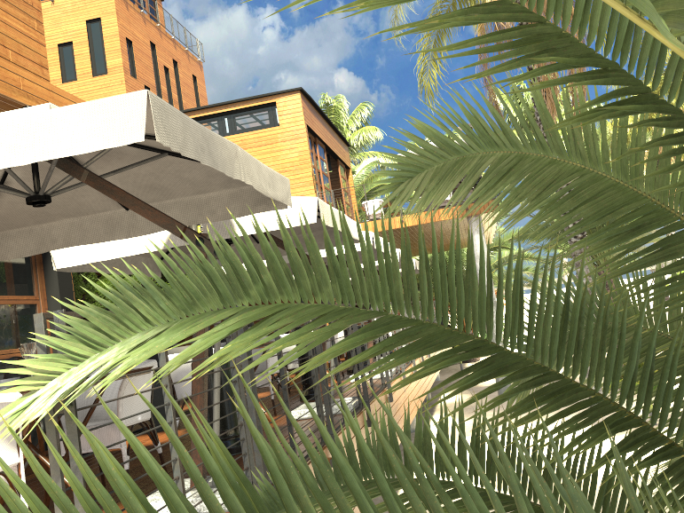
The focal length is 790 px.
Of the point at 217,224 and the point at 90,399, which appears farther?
the point at 217,224

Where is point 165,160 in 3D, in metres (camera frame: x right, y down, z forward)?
(-1.14, -0.63, 5.13)

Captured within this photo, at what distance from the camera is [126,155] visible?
5.04 metres

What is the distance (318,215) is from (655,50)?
7.08 metres

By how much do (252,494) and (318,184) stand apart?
839 inches

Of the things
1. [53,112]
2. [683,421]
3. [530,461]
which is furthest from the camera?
[53,112]

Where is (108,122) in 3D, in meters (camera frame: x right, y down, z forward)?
(-0.94, -0.54, 3.20)

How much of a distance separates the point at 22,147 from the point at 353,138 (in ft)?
136

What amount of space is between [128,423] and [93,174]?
1.54 m

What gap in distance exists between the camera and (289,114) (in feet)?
68.5

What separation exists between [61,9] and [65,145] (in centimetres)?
3098

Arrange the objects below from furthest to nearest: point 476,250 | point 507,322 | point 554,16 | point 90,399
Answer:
point 476,250 → point 90,399 → point 507,322 → point 554,16

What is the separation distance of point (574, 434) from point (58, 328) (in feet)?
4.85

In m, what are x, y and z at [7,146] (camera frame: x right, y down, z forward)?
(-1.37, -0.45, 3.26)

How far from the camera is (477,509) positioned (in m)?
1.03

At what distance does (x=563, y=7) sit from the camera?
1.41 metres

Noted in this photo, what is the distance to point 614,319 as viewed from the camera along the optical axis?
5.79 ft

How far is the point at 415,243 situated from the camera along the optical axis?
25976 millimetres

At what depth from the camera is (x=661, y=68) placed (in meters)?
1.39

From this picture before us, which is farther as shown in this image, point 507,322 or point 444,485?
point 444,485

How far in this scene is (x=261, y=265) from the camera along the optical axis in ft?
6.57

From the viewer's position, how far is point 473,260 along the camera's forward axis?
1.85 metres

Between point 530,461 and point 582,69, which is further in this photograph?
point 582,69
